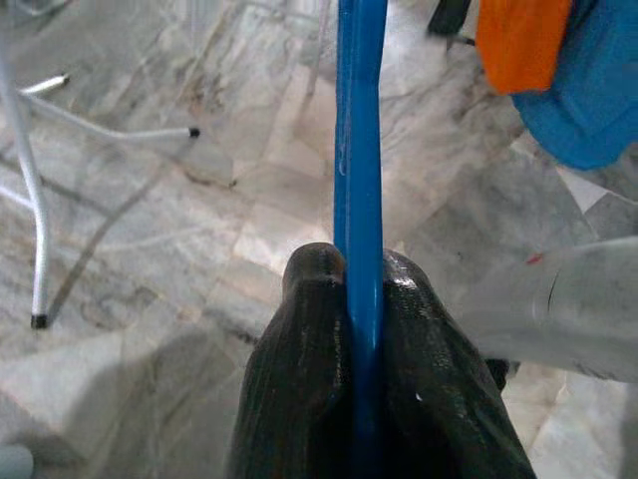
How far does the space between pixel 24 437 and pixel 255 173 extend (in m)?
0.695

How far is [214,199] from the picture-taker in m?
0.967

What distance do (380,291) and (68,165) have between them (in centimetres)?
117.6

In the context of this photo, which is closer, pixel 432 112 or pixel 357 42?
pixel 357 42

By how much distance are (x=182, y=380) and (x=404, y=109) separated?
2.868 ft

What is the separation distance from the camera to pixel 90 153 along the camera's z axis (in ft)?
3.422

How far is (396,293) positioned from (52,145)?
125.2 cm

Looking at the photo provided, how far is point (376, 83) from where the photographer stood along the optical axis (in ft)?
0.285

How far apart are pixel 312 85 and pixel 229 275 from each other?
61.7 centimetres

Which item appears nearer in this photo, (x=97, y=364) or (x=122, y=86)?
(x=97, y=364)

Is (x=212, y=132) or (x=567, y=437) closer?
(x=567, y=437)

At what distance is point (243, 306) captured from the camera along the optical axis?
84.1 cm

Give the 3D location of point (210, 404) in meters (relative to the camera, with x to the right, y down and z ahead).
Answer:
(-0.211, 0.314, 0.755)

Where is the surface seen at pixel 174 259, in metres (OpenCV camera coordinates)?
(-0.326, 0.052, 0.890)

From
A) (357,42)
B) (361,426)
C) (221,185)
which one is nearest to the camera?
(361,426)

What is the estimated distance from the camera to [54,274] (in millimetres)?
877

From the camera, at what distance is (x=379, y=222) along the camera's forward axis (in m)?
0.079

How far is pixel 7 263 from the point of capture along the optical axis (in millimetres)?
893

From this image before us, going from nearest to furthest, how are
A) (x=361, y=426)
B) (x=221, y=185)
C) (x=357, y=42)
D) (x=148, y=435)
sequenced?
(x=361, y=426)
(x=357, y=42)
(x=148, y=435)
(x=221, y=185)

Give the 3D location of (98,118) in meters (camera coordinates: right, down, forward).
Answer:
(-0.617, -0.322, 1.108)

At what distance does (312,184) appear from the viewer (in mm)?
992

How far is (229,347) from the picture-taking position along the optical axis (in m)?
0.802

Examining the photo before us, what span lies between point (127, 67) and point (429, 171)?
938mm
